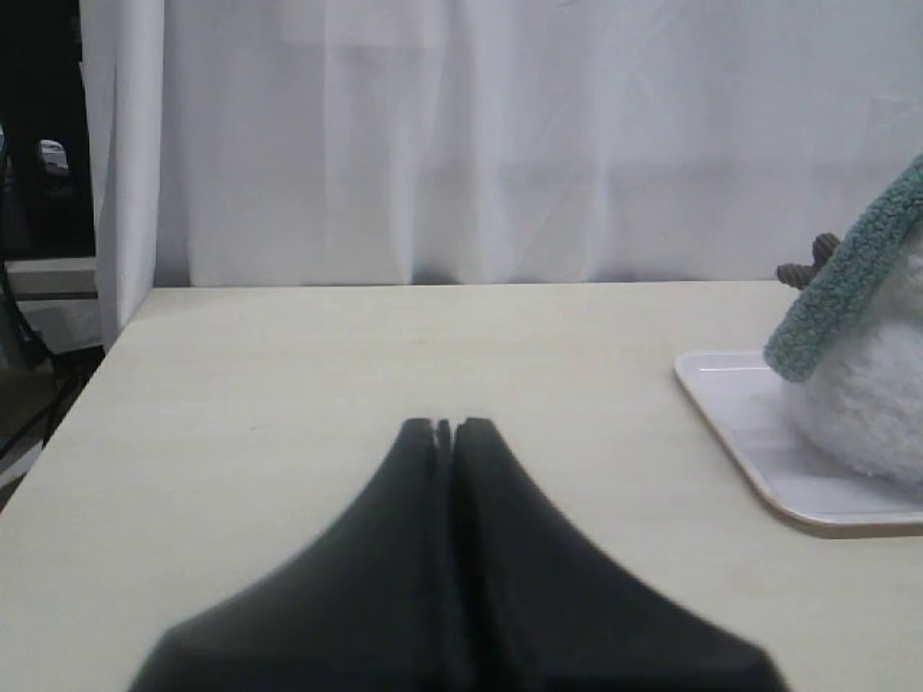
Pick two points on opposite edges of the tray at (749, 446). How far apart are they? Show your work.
Actual span: about 19.6 cm
Edges: (681, 355), (880, 533)
Span in pixels = sqrt((880 - 681)^2 + (533 - 355)^2) = 267 px
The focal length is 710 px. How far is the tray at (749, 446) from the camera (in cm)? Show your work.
Depth = focal length * actual span / span in pixels = 710 * 19.6 / 267 = 52.1 cm
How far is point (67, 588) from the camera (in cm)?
36.4
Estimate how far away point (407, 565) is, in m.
0.071
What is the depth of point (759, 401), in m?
0.535
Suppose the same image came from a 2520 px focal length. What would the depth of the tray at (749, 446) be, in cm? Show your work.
Depth = focal length * actual span / span in pixels = 2520 * 19.6 / 267 = 185.0 cm
